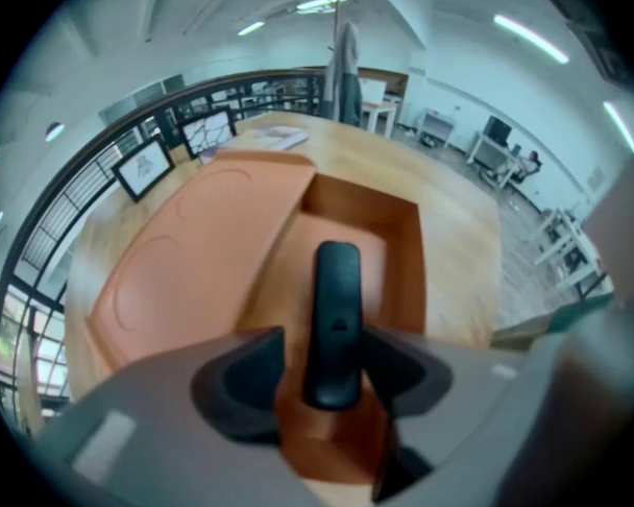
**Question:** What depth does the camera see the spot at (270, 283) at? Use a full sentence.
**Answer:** Looking through the camera, the spot at (270, 283) is about 5.8 in away.

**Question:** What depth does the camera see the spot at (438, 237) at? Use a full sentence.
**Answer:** Looking through the camera, the spot at (438, 237) is about 7.6 in away.

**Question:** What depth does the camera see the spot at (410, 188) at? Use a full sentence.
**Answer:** Looking through the camera, the spot at (410, 188) is about 10.0 in away.

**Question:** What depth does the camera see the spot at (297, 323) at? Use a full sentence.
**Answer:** Looking through the camera, the spot at (297, 323) is about 5.1 in away.

